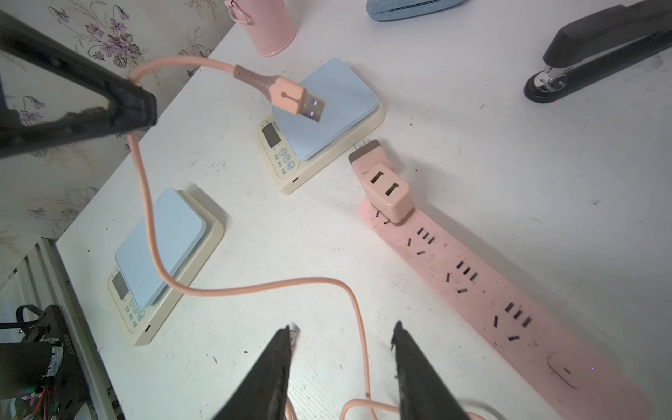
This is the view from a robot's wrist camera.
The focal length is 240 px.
Input: If this photo were mirrored left to right, would the pink power strip end up on the right half?
Output: no
Input: Suppose the picture is rotated 270 degrees clockwise. Is the pink power strip then in the top or bottom half?
Output: top
